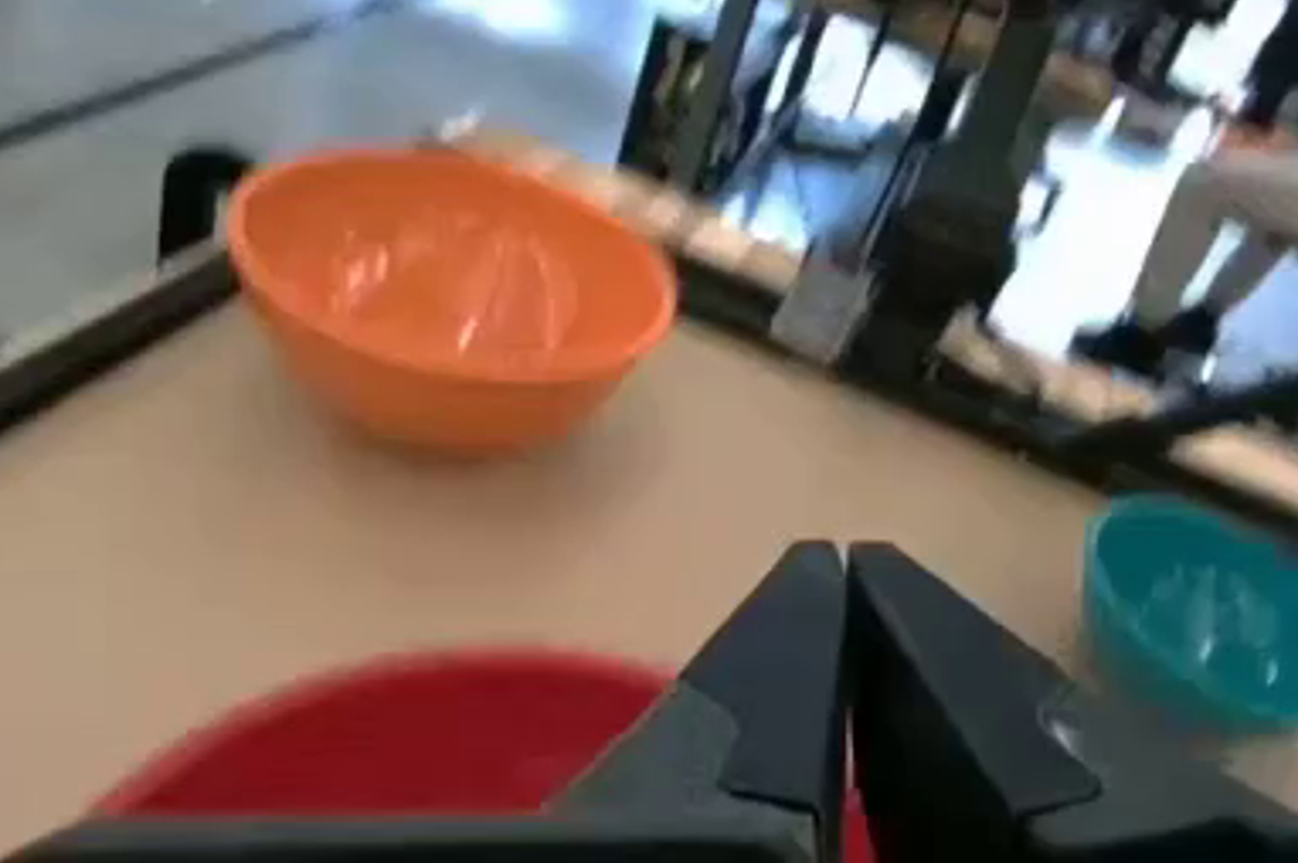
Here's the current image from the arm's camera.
Looking from the orange bowl at (463, 297) in the image, is the blue bowl at (1218, 633) up or down? down
Is the orange bowl at (463, 297) wider than what fits between fingers that open to 46 cm? (Y/N) N
Given that the blue bowl at (1218, 633) won't move, must the orange bowl at (463, 297) go left or right to reach it? right
